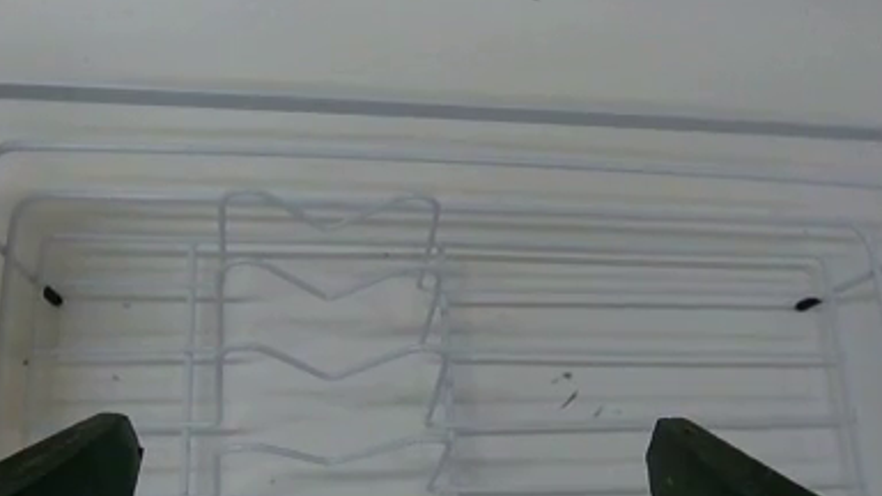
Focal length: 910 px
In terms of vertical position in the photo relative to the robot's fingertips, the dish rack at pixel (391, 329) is further up.
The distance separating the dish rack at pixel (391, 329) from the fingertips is 0.258 m.
